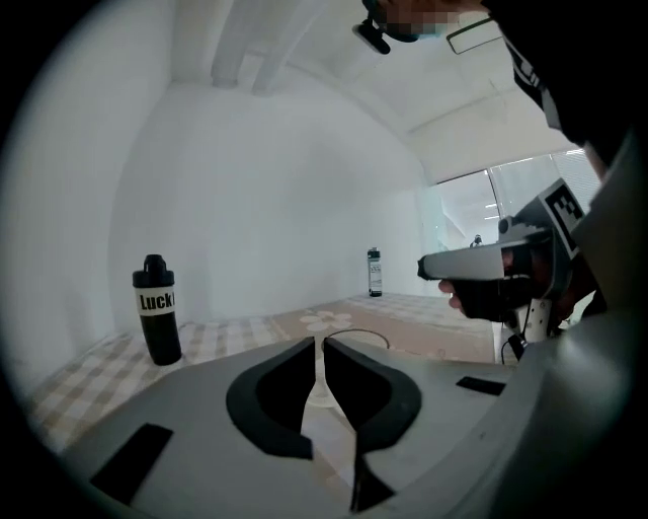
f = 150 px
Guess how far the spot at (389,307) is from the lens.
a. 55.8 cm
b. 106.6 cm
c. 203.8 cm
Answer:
a. 55.8 cm
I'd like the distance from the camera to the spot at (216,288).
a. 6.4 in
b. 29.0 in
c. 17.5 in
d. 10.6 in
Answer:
c. 17.5 in
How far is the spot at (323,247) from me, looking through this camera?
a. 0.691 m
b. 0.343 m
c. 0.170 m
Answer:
a. 0.691 m
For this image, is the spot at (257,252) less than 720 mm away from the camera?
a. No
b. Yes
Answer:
b. Yes
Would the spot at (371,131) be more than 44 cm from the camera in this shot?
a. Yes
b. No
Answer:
a. Yes
